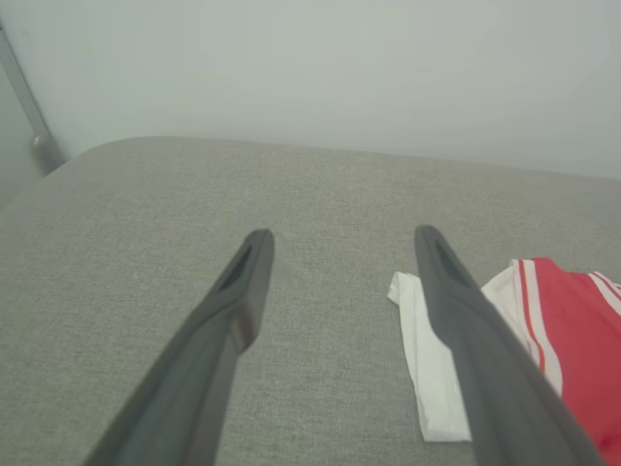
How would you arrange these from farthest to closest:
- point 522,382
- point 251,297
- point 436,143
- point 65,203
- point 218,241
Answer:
point 436,143 → point 65,203 → point 218,241 → point 251,297 → point 522,382

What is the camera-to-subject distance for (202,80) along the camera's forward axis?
25.05 inches

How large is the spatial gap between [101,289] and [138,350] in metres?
0.07

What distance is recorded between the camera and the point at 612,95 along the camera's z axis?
511 mm

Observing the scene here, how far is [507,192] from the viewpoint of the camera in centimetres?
38.8

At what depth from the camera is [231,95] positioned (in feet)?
2.11

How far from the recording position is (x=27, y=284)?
0.31m

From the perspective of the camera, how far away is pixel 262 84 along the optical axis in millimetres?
618

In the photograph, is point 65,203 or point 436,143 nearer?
point 65,203

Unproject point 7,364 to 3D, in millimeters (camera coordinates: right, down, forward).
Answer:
(-196, 85, 255)

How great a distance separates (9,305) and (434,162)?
44.7cm

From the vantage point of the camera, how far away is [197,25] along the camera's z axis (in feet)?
1.89

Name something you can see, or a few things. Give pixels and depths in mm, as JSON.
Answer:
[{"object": "metal strip", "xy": [7, 63], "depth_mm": 659}]

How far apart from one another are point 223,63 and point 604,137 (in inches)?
26.96

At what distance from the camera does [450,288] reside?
0.08 meters

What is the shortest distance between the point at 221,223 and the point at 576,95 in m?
0.59

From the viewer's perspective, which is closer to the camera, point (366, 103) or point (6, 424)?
point (6, 424)

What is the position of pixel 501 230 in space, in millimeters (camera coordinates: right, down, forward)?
(188, -2, 332)
